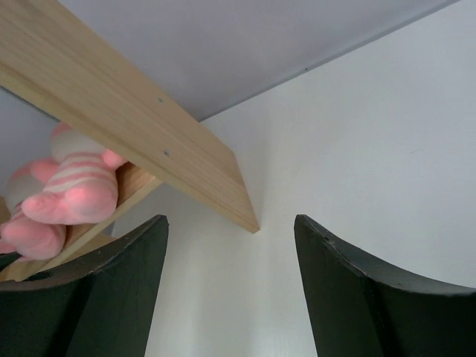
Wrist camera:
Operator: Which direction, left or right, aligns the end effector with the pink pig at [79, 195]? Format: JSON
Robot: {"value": "left"}
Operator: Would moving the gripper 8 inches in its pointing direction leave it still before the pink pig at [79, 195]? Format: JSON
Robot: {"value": false}
